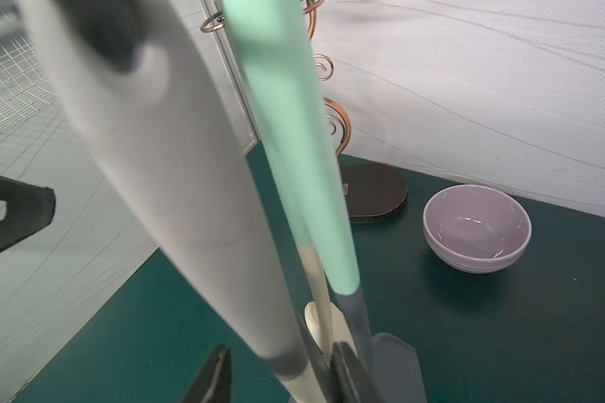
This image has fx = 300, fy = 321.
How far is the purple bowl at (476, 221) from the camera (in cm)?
41.2
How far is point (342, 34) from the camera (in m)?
0.482
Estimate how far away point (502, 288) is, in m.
0.387
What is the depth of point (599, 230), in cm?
40.5
